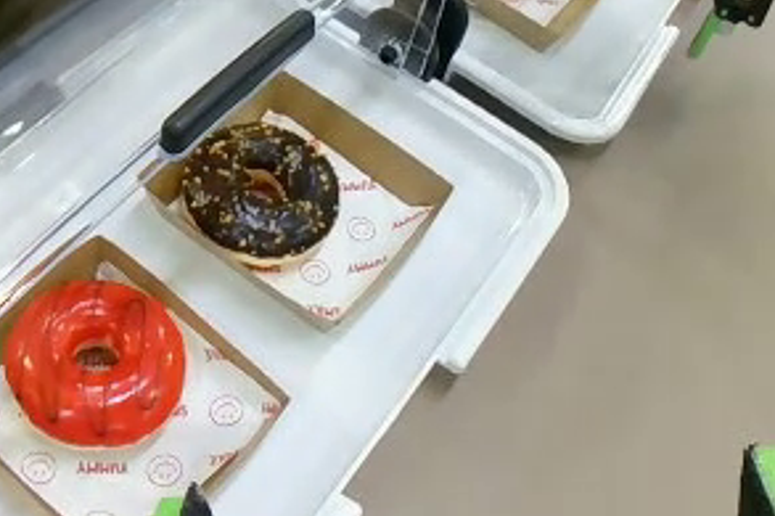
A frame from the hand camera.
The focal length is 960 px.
How should the red-glazed donut seen at (96, 361) be displaced, using the camera's left/right, up/down and forward/back directions, so that it sits where the chocolate donut seen at (263, 194) is? Answer in cm. Answer: right: 8.0, up: 9.1, forward: 9.4
Compared with 20cm, is the red-glazed donut seen at (96, 361) narrower? Answer: Yep
